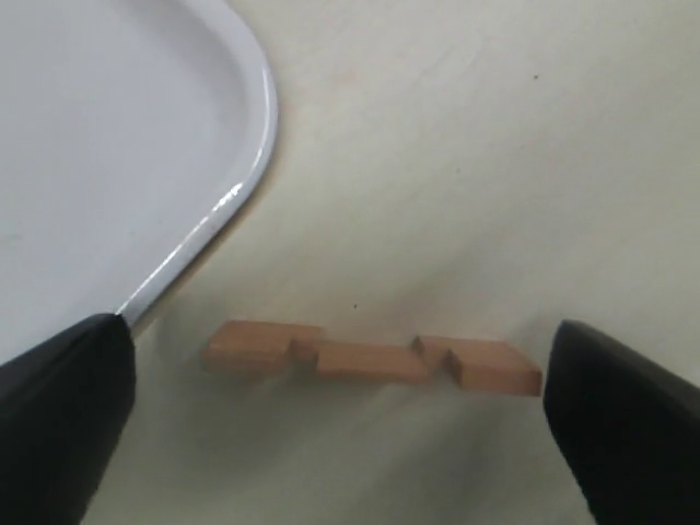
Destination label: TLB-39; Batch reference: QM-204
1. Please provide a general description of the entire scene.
A reddish-brown item with a notched, stepped outline rests on a pale, cream-coloured surface. Part of a white tray with a rounded corner is visible at the upper left. Dark gripper fingers enter the view at the lower left and lower right.
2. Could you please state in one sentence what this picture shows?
The picture shows a close view of a notched reddish-brown item lying on a pale surface beside a white tray, with a dark gripper positioned around it.
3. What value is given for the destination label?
TLB-39
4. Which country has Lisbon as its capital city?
Lisbon is the capital city of Portugal.
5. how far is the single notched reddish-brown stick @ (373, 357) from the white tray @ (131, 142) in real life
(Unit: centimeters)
8.1
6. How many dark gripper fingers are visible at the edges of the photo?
Two gripper fingers.
